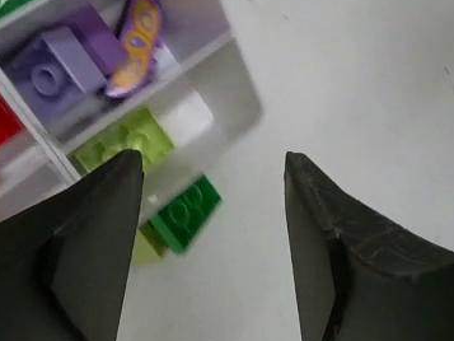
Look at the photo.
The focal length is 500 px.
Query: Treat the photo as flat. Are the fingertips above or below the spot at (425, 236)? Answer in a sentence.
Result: The fingertips appear above the spot at (425, 236) in the photo.
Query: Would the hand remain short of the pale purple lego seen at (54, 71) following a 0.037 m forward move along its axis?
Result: Yes.
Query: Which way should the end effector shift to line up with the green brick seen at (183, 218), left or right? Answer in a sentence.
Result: The green brick seen at (183, 218) is positioned to the gripper's left.
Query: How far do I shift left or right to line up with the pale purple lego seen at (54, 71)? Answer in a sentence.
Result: Seen from the wrist camera, the pale purple lego seen at (54, 71) is offset from the fingertips by 0.073 m to the left.
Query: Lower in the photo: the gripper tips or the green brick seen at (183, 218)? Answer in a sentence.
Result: The green brick seen at (183, 218) is lower in the photo.
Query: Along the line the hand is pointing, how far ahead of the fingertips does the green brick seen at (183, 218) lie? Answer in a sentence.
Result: The remaining forward travel before the fingers are even with the green brick seen at (183, 218) is 0.043 m.
